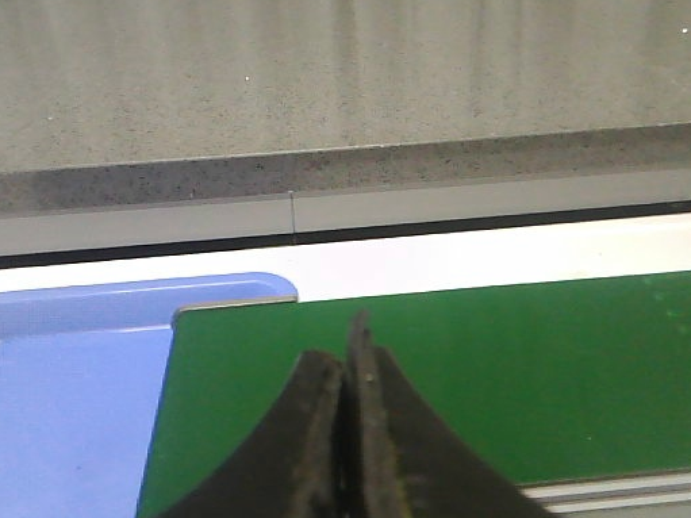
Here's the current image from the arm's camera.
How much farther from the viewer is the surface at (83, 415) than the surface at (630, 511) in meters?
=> 0.109 metres
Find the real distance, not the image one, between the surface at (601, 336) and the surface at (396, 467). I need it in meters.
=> 0.344 metres
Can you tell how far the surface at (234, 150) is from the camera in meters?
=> 0.551 metres
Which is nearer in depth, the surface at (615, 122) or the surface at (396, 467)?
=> the surface at (396, 467)
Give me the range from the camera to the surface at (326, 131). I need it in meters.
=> 0.577 metres
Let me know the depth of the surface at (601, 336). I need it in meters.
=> 0.389 metres
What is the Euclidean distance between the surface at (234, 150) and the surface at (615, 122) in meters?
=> 0.323 metres
